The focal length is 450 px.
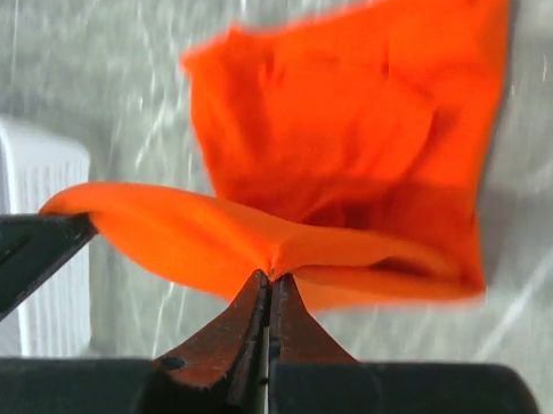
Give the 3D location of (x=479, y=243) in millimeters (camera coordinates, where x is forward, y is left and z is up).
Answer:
(273, -126, -23)

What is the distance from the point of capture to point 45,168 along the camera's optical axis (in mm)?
474

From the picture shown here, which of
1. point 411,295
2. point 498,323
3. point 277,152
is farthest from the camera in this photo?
point 277,152

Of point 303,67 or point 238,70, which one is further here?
point 238,70

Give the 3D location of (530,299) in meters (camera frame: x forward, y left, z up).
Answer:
(0.267, -0.156, -0.057)

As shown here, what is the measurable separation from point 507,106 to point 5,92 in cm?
64.1

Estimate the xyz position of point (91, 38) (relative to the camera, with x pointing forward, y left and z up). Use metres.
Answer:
(0.488, 0.197, 0.180)

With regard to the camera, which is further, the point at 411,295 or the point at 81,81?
the point at 81,81

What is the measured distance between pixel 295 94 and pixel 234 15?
0.097m

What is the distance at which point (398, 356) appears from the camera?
328mm

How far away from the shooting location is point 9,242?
249 mm

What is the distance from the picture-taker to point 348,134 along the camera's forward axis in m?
0.307

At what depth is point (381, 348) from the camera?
1.104 feet

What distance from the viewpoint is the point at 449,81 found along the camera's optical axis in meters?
0.268

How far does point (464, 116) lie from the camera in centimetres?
26.6

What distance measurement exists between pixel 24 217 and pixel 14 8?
1.474 feet

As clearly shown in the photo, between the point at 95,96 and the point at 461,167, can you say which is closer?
the point at 461,167

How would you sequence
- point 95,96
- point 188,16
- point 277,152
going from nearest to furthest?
1. point 277,152
2. point 188,16
3. point 95,96

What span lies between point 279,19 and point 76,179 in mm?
311

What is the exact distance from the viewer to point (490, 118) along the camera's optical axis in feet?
0.851

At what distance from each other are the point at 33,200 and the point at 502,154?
434mm

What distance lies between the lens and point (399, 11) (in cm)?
28.0

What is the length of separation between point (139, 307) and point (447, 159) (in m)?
0.395
